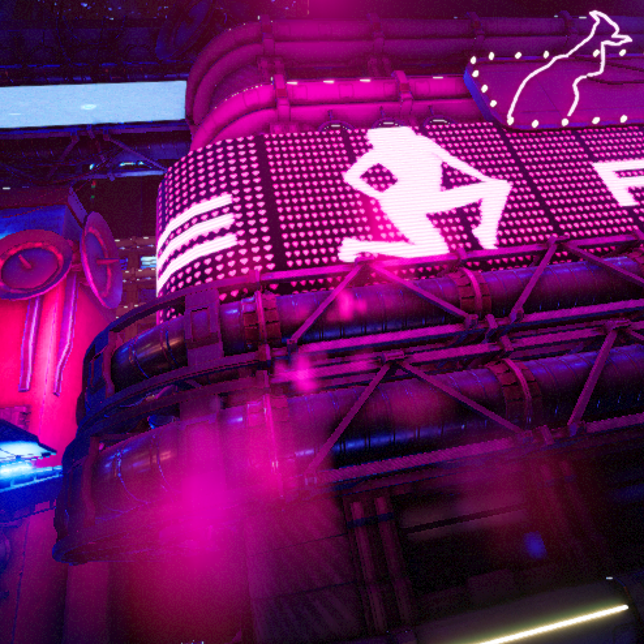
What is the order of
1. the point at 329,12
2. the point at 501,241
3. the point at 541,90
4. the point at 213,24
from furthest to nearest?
1. the point at 329,12
2. the point at 213,24
3. the point at 541,90
4. the point at 501,241

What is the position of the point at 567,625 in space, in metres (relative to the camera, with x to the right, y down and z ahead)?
(5.05, 6.23, 8.32)

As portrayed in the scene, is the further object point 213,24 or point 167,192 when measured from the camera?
point 213,24

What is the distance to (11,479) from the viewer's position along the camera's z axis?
1222cm

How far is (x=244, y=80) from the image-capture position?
1895 cm

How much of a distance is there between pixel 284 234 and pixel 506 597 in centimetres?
1059

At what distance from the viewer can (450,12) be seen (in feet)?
163

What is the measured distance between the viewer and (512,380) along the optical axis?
827cm

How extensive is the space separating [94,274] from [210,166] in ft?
41.6

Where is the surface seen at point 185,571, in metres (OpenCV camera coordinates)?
(-6.72, 12.37, 20.36)

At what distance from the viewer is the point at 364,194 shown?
13027 millimetres

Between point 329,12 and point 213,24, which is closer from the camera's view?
point 213,24

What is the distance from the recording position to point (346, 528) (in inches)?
389

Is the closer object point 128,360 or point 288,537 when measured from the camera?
point 128,360

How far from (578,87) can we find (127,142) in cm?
2428

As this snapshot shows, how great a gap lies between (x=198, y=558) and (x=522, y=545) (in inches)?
653

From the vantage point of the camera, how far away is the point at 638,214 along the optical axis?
1343 centimetres

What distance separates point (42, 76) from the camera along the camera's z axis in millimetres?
25778

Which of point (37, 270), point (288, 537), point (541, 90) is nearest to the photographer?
point (288, 537)

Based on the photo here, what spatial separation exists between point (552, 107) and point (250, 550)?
18567mm

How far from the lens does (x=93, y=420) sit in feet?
31.2

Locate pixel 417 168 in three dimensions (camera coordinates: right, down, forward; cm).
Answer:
(315, -500, 1379)

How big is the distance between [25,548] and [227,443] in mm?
13902
